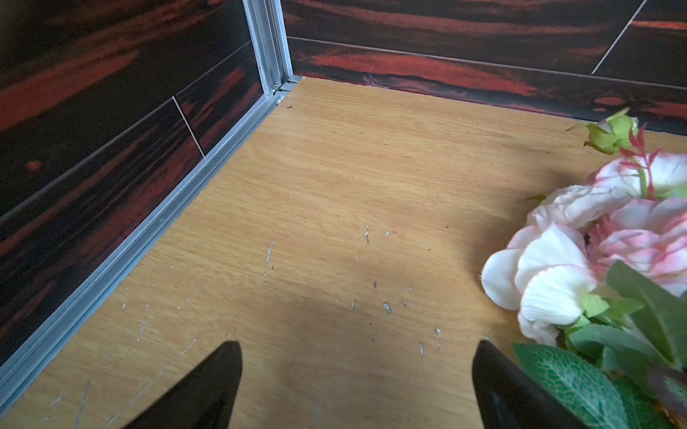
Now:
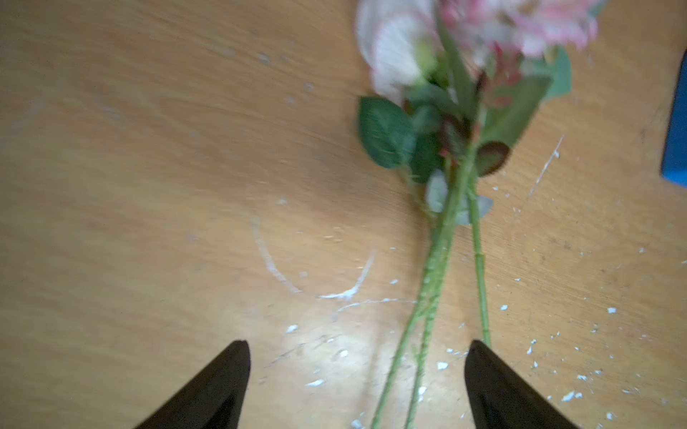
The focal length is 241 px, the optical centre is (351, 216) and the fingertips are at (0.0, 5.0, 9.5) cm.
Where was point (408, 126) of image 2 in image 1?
[600, 381]
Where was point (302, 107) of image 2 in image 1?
[436, 357]
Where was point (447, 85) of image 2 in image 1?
[622, 325]
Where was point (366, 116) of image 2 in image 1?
[538, 370]
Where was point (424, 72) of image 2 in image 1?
[585, 313]
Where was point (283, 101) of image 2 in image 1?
[412, 352]
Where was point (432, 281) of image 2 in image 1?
out of view
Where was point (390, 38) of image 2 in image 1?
[541, 286]
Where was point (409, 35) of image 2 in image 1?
[566, 284]
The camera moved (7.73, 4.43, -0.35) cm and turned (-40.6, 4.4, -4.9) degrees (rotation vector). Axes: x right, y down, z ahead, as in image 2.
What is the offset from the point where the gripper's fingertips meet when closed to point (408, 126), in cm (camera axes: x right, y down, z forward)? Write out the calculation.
Same point in image 1: (600, 381)
Lens distortion: small
Without the rotation = (600, 381) rotated by (40.6, -4.4, 4.9) degrees = (520, 201)
Disparity in x = 520 - 408 = 112 px
Pixels from centre = 520 - 351 = 169 px
Depth = (focal length × move right - pixels from centre × move ahead) / disparity = (241 × 7.73 - 169 × (-0.35)) / 112 = (1862.93 - (-59.15)) / 112 = 1922.08 / 112 = 17.2 cm
Right of the camera ≈ 4.1 cm
Down from the camera ≈ -6.0 cm
Offset = (right, down, depth) - fingertips = (4.1, -6.0, 17.2) - (0.0, 5.0, 9.5) = (4.1, -11.0, 7.7) cm
Would closing now pinch that exact spot? no
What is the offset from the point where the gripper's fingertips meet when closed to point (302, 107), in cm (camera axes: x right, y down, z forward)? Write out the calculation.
Same point in image 1: (436, 357)
Lens distortion: small
Without the rotation = (436, 357) rotated by (40.6, -4.4, 4.9) degrees = (402, 177)
Disparity in x = 402 - 302 = 100 px
Pixels from centre = 402 - 351 = 51 px
Depth = (focal length × move right - pixels from centre × move ahead) / disparity = (241 × 7.73 - 51 × (-0.35)) / 100 = (1862.93 - (-17.85)) / 100 = 1880.78 / 100 = 18.8 cm
Right of the camera ≈ -3.8 cm
Down from the camera ≈ -8.0 cm
Offset = (right, down, depth) - fingertips = (-3.8, -8.0, 18.8) - (0.0, 5.0, 9.5) = (-3.8, -13.0, 9.3) cm
Would closing now pinch that exact spot? no
